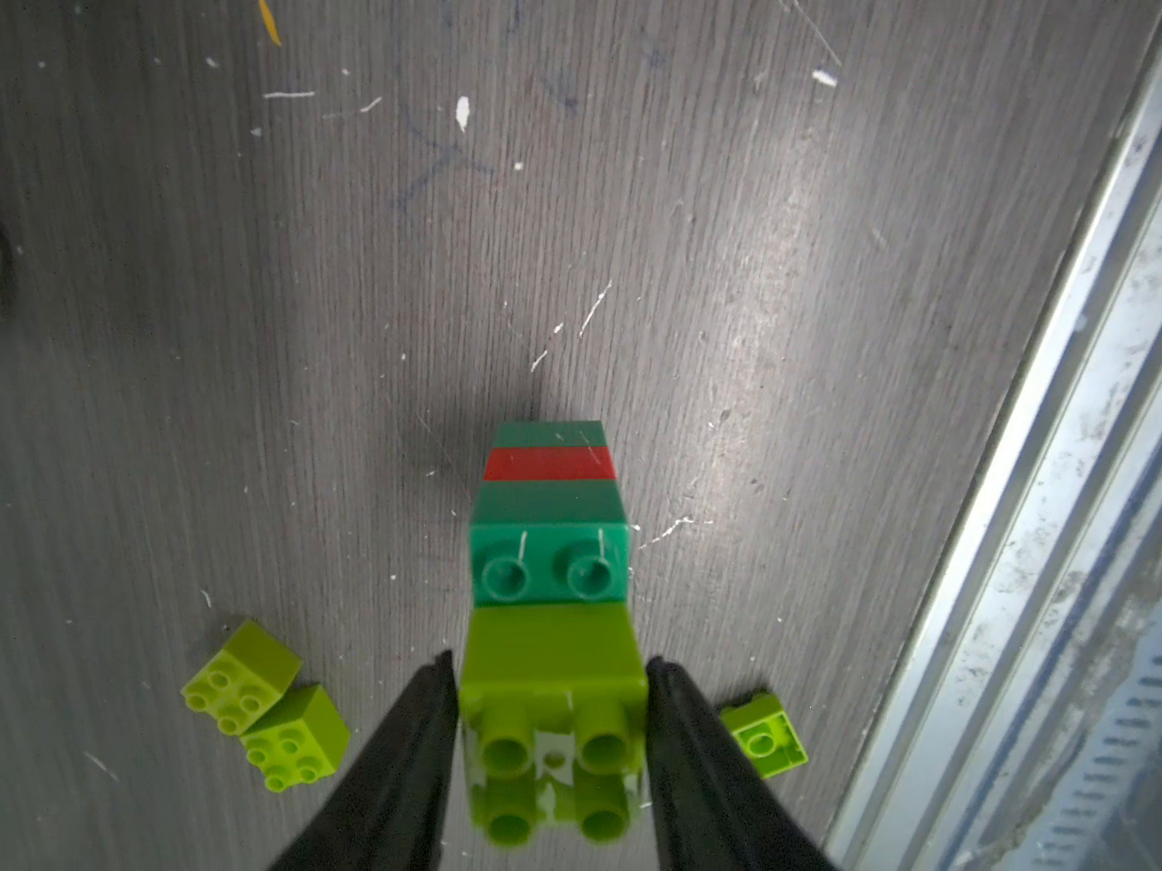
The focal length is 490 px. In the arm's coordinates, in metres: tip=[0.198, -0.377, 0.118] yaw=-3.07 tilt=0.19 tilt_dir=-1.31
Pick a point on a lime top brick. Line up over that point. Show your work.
Lime top brick: at (547, 724)
Going straight down, the gripper lands at: (541, 695)
Offset right in the image ≈ 0.001 m
Offset up in the image ≈ 0.007 m (measured in the arm's xy plane; from this camera angle, the point appears below the landing spot)
Image right, in the arm's axes = (cos(yaw), sin(yaw)) = (cos(-3.07), sin(-3.07)) = (-0.997, -0.072)
Image up, in the arm's axes = (-sin(yaw), cos(yaw)) = (0.072, -0.997)
Move = offset right · image right + offset up · image up = 0.001 · (-0.997, -0.072) + 0.007 · (0.072, -0.997) = (0.000, -0.007) m
Goal = tip + move = (0.198, -0.377) + (0.000, -0.007) = (0.198, -0.384) m
Length of the move = √(0.000² + (-0.007)²) = 0.007 m
Lined up to begin with (within 0.02 m)? 0.007 < 0.02, so yes
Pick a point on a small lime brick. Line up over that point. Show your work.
Small lime brick: at (762, 734)
Going straight down, the gripper lands at: (541, 695)
Offset right in the image ≈ 0.095 m
Offset up in the image ≈ -0.114 m
Image right, in the arm's axes = (cos(yaw), sin(yaw)) = (cos(-3.07), sin(-3.07)) = (-0.997, -0.072)
Image up, in the arm's axes = (-sin(yaw), cos(yaw)) = (0.072, -0.997)
Move = offset right · image right + offset up · image up = 0.095 · (-0.997, -0.072) + (-0.114) · (0.072, -0.997) = (-0.103, 0.107) m
Goal = tip + move = (0.198, -0.377) + (-0.103, 0.107) = (0.095, -0.270) m
Length of the move = √((-0.103)² + 0.107²) = 0.149 m
Lined up to begin with (within 0.02 m)? 0.149 ≥ 0.02, so no
